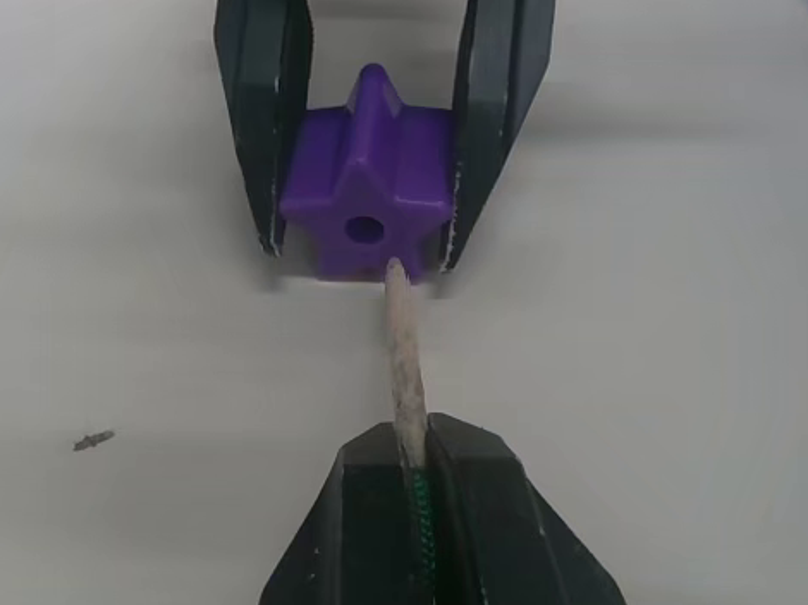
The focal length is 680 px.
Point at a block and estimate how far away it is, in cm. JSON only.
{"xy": [368, 198], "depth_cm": 12.8}
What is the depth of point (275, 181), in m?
0.132
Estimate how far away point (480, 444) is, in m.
0.081
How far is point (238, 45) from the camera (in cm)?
12.8
